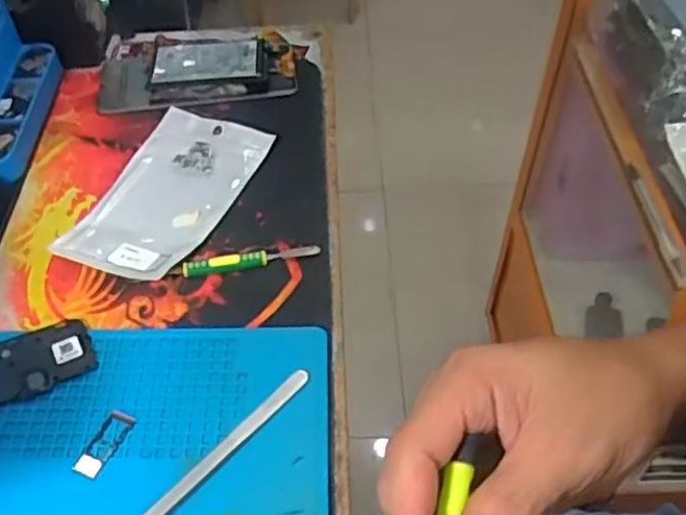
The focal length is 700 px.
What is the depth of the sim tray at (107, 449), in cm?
37.4
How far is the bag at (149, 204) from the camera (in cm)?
48.4
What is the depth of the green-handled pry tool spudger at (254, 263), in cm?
44.7
